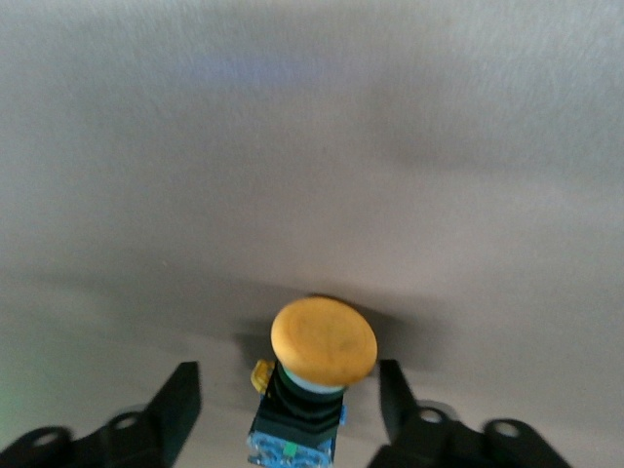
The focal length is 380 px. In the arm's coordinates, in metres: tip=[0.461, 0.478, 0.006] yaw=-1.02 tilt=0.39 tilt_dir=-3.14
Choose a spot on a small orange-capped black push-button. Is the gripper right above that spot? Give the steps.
Small orange-capped black push-button: at (314, 378)
Going straight down, the gripper lands at: (289, 372)
Error right in the image ≈ 0.016 m
Error up in the image ≈ 0.023 m
Image right, in the arm's axes = (cos(yaw), sin(yaw)) = (cos(-1.02), sin(-1.02)) = (0.523, -0.852)
Image up, in the arm's axes = (-sin(yaw), cos(yaw)) = (0.852, 0.523)
Move = error right × image right + error up × image up = 0.016 × (0.523, -0.852) + 0.023 × (0.852, 0.523) = (0.028, -0.002) m
Goal = tip + move = (0.461, 0.478) + (0.028, -0.002) = (0.489, 0.476) m
Distance to move = √(0.028² + (-0.002)²) = 0.028 m
Lined up (within 0.02 m)? 0.028 ≥ 0.02, so no
